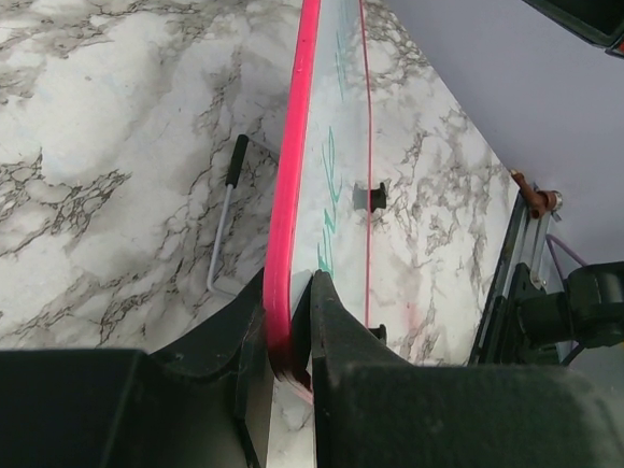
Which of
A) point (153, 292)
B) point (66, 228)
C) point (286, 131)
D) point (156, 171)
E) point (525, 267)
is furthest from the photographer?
point (525, 267)

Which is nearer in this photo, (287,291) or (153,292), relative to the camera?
(287,291)

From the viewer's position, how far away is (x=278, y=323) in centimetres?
10.6

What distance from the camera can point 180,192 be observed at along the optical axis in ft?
1.079

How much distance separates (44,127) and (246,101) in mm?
181

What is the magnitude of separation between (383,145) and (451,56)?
0.985ft

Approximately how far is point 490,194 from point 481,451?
2.279ft

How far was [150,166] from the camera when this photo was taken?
320 millimetres

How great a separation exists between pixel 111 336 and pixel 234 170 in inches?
6.55

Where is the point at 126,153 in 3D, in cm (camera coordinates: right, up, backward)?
(-13.9, 6.0, -31.1)

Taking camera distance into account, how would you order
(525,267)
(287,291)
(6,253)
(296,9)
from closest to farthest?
(287,291) < (6,253) < (296,9) < (525,267)

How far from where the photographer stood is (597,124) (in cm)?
66.9

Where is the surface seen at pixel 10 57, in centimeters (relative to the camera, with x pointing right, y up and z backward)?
(-20.7, 12.1, -28.3)

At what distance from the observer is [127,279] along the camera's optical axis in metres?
0.282

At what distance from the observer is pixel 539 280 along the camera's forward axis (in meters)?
0.652

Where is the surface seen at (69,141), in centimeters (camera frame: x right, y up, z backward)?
(-16.9, 6.4, -28.8)

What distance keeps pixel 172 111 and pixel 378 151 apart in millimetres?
257

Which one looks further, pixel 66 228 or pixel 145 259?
pixel 145 259

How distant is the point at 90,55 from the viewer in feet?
1.050

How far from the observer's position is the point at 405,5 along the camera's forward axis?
692mm

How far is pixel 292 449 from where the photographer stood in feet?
1.031

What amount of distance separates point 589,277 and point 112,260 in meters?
0.503

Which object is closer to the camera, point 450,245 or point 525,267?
point 450,245
